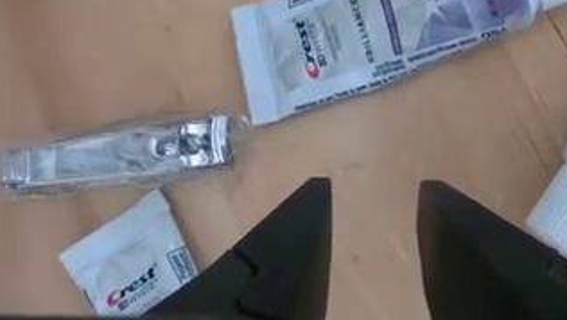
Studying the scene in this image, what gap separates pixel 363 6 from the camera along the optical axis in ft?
0.507

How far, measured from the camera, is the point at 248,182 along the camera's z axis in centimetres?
17.5

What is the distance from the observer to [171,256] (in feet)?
0.568

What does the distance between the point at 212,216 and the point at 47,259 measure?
0.057 meters

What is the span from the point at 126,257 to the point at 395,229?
7.8 centimetres

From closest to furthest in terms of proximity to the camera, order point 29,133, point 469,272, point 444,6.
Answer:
point 469,272
point 444,6
point 29,133

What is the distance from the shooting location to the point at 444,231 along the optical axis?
8.6 cm

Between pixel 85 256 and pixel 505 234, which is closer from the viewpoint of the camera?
pixel 505 234

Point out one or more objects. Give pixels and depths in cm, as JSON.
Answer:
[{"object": "small white sachet", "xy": [131, 256], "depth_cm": 17.6}]

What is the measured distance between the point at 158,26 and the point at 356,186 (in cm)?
7.9

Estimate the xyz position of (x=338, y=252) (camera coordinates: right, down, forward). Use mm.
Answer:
(16, 26, 169)

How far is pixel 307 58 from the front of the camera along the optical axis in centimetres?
16.2

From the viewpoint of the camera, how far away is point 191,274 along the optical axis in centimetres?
17.4

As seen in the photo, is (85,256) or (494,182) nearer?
(494,182)

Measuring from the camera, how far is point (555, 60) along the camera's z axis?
0.151 m

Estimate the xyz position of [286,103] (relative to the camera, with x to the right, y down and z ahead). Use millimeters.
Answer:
(1, -16, 166)

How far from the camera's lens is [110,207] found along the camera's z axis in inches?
7.39
